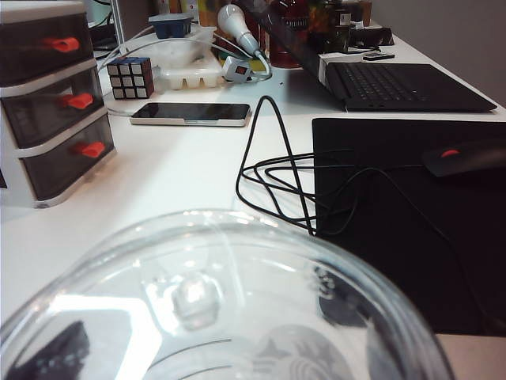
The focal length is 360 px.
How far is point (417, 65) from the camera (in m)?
0.774
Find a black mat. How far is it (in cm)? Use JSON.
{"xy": [394, 206], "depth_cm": 30.8}
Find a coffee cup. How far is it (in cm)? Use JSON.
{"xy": [222, 309], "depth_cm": 21.1}
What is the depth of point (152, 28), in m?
0.735
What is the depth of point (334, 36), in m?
0.889
